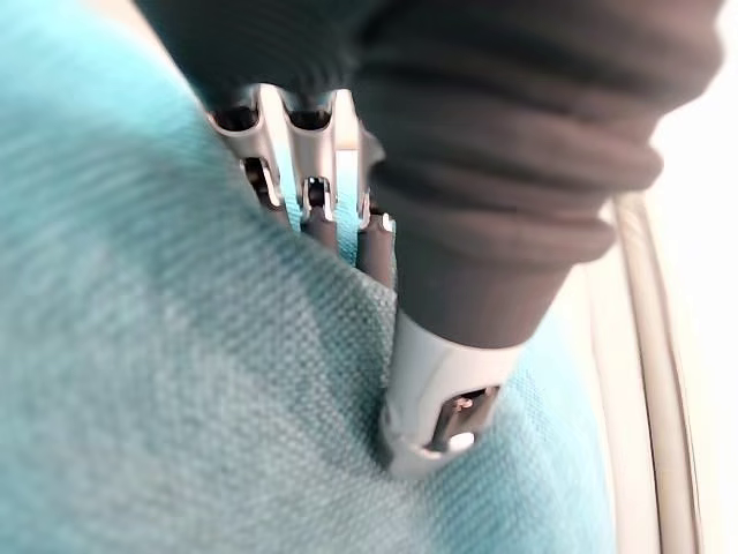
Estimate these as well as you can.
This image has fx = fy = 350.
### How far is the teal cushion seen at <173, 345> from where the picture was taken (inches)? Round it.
Approx. 3 in.

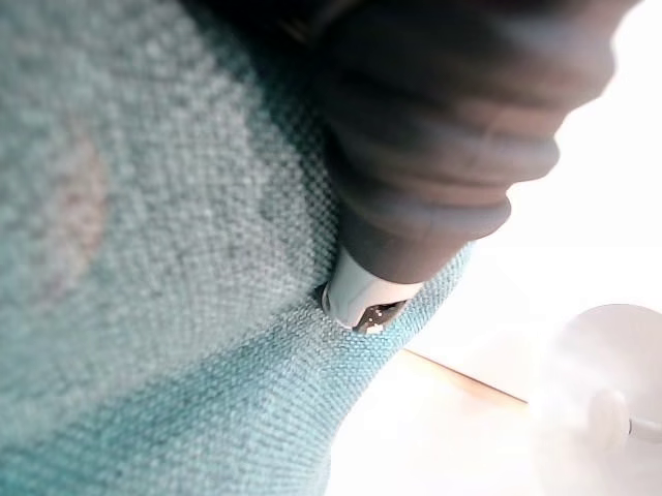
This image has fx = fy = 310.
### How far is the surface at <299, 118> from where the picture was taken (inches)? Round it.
Approx. 3 in.

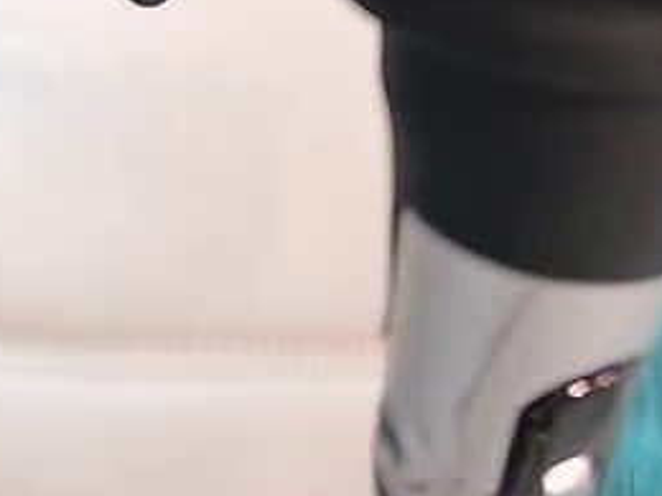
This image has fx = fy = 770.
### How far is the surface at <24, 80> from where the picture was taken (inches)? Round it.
Approx. 9 in.

